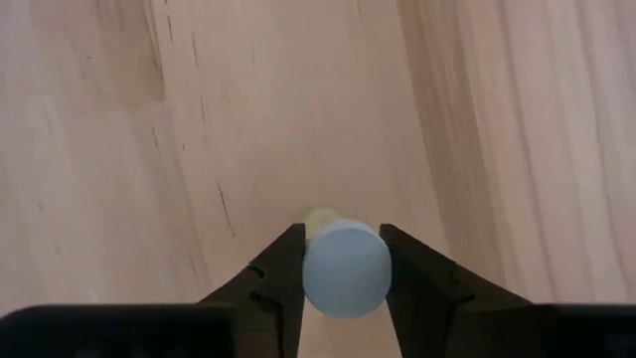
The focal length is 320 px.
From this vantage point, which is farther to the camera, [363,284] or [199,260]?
[199,260]

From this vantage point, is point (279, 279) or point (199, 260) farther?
point (199, 260)

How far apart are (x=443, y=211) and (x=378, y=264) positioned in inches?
3.31

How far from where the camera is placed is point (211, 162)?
0.146 metres

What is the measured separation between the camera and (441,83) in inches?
6.04

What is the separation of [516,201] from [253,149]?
0.430 ft

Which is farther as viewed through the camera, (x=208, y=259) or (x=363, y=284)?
(x=208, y=259)

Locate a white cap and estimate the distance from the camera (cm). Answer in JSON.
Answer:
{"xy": [346, 268], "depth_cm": 8.4}

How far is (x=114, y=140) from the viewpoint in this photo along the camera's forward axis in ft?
0.466

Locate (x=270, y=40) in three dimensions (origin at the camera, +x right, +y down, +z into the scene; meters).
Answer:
(-0.021, -0.064, 0.146)

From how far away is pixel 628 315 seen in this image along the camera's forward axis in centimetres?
3.5

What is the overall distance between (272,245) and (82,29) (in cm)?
13.4

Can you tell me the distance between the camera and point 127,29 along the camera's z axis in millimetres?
141

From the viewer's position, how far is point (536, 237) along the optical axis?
0.526 ft

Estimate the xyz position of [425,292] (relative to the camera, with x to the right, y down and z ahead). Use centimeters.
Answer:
(2.4, 2.5, 7.1)

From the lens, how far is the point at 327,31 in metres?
0.148

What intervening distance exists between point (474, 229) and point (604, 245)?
7.1cm

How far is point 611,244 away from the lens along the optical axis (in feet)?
0.537
